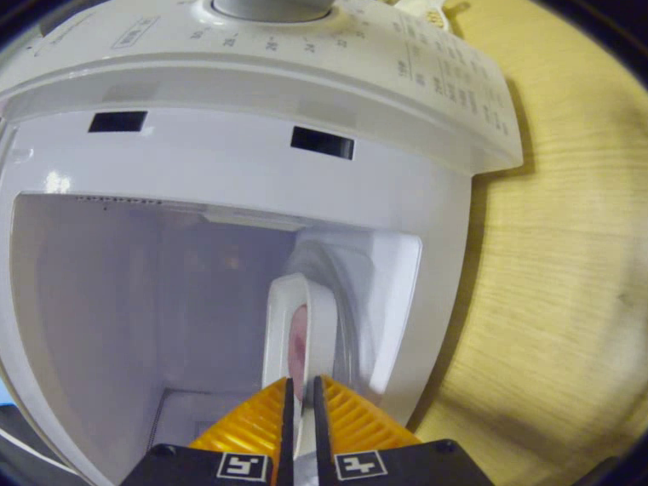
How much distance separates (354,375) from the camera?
0.471 feet

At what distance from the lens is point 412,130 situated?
0.092 m

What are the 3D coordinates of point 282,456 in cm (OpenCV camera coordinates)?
(-1.1, 7.4, 5.9)

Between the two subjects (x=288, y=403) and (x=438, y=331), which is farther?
(x=438, y=331)

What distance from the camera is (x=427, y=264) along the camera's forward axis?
0.123m

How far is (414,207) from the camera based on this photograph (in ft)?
0.386

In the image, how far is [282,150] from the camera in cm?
9.6

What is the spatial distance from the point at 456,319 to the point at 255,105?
0.152 m

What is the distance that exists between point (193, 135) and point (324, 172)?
5.2 cm

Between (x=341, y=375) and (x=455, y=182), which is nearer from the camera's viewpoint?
(x=455, y=182)

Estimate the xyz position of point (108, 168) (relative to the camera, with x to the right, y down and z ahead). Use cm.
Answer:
(-7.8, -3.4, 7.4)

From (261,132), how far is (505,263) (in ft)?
0.417

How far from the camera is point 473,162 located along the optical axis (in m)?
0.108

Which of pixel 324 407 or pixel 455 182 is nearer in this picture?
pixel 324 407

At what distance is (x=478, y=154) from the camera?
0.321ft

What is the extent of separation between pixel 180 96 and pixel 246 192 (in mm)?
49

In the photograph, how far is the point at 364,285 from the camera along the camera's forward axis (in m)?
0.157
